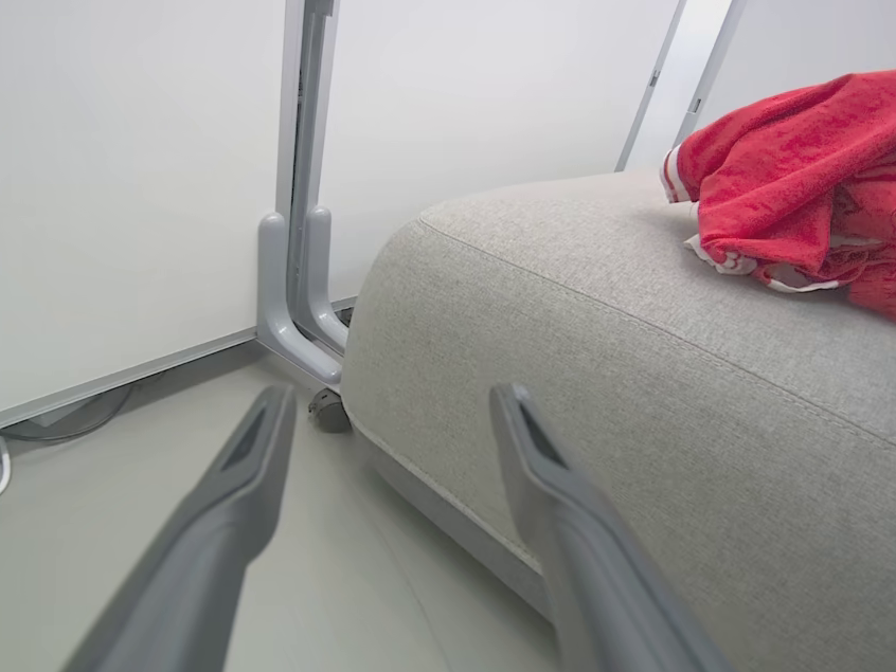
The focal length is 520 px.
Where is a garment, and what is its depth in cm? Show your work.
Location: (825, 216)
Endpoints: (814, 86), (853, 302)
Size in the image = sqrt((853 - 814)**2 + (302 - 86)**2) = 219 px
Physical size ~ 14.7 cm
Depth = focal length * physical size / size in the image = 520 * 14.7 / 219 = 34.9 cm
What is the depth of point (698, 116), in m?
1.263
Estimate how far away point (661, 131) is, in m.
1.341
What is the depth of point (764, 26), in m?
1.113
